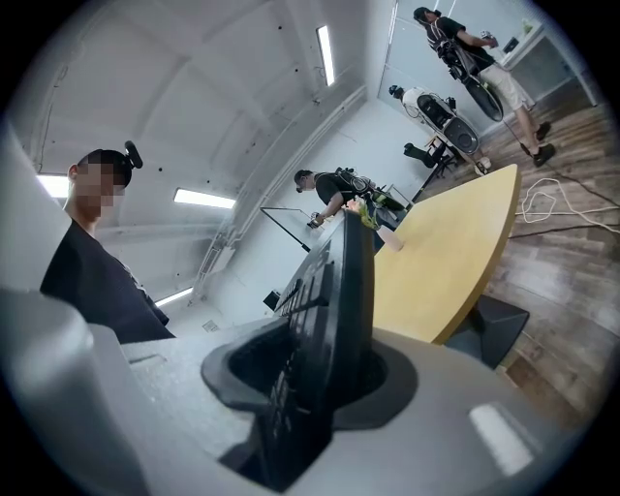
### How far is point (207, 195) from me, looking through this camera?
That's 6.7 feet.

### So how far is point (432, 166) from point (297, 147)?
It's about 10.9 feet.

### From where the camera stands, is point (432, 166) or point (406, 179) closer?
Point (432, 166), I think.

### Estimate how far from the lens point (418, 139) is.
It's about 9.6 feet away.

